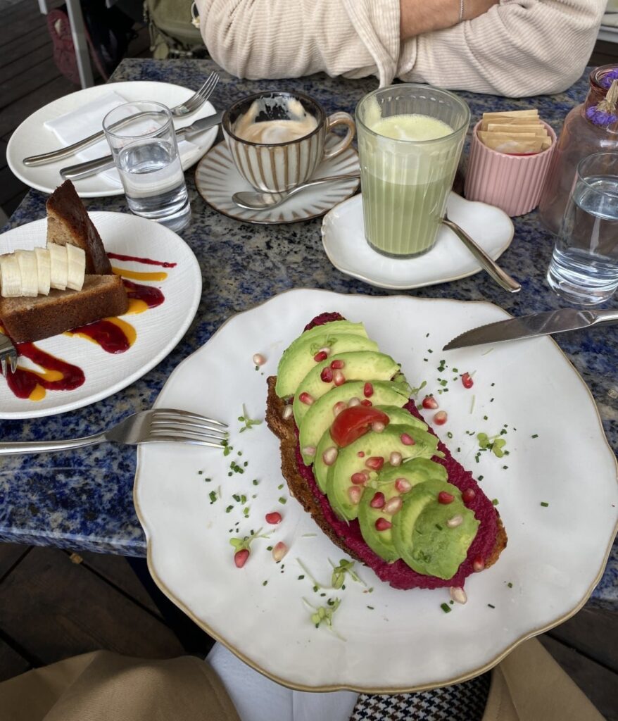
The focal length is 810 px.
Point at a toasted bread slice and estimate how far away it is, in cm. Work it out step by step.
Location: (318, 504)
Edges: (266, 422), (487, 567)
Span in pixels = √((487 − 266)² + (567 − 422)²) = 264 px
Real span ≈ 15.7 cm
Distance from the camera = focal length × real span / span in pixels = 810 × 15.7 / 264 = 48.2 cm
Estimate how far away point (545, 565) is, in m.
0.444
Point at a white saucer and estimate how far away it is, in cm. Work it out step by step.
Location: (422, 266)
Edges: (326, 251), (512, 239)
Span in pixels = √((512 − 326)² + (251 − 239)²) = 186 px
Real span ≈ 13.8 cm
Distance from the camera = focal length × real span / span in pixels = 810 × 13.8 / 186 = 60.1 cm
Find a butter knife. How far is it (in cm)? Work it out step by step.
Location: (109, 159)
Edges: (62, 177), (222, 117)
Span in pixels = √((222 − 62)² + (177 − 117)²) = 171 px
Real span ≈ 14.0 cm
Distance from the camera = focal length × real span / span in pixels = 810 × 14.0 / 171 = 66.3 cm
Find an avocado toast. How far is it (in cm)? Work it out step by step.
Location: (376, 462)
Edges: (292, 343), (461, 586)
Span in pixels = √((461 − 292)² + (586 − 343)²) = 296 px
Real span ≈ 16.7 cm
Distance from the camera = focal length × real span / span in pixels = 810 × 16.7 / 296 = 45.7 cm
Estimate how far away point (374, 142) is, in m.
0.551
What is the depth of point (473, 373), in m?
0.525
